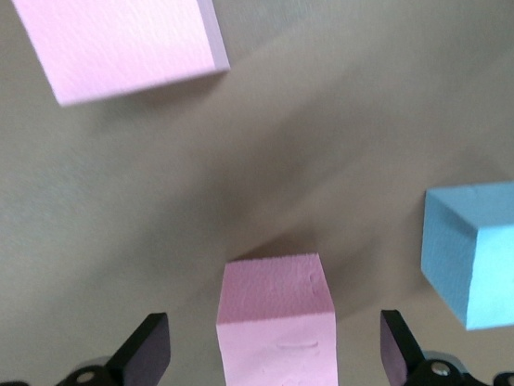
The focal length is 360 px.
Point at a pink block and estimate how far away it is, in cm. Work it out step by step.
Location: (276, 319)
Edges: (218, 339), (335, 328)
Apparent span = sqrt((335 - 218)^2 + (339 - 328)^2) = 118 px
Actual span ≈ 5.7 cm
Depth = focal length * actual span / apparent span = 360 * 5.7 / 118 = 17.4 cm
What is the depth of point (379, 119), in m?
0.206
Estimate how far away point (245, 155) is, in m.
0.205
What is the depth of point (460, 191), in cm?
21.7
